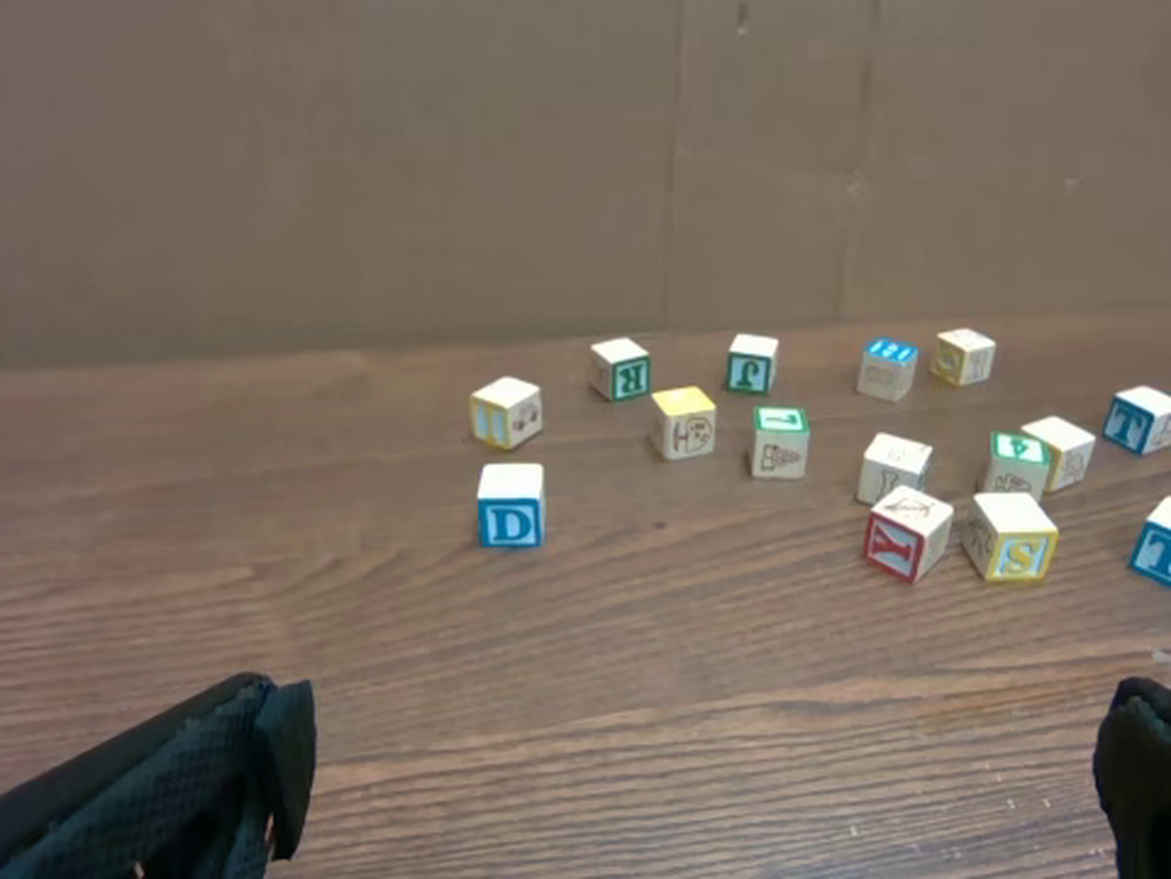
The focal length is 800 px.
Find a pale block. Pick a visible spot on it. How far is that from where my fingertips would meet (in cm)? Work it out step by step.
Where the fingertips would meet: at (667, 722), depth ≈ 9.5 cm
Pale block: at (908, 521), depth ≈ 36.8 cm
Forward = object depth - fingertip depth = 36.8 - 9.5 = 27.3 cm
Right of the fingertips ≈ 10.9 cm
Down from the fingertips ≈ 0.3 cm
Distance = √(forward² + right² + down²) = √(27.3² + 10.9² + 0.3²) = 29.4 cm
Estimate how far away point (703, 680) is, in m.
0.32
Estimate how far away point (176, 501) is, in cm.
41.4
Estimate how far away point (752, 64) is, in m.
0.55
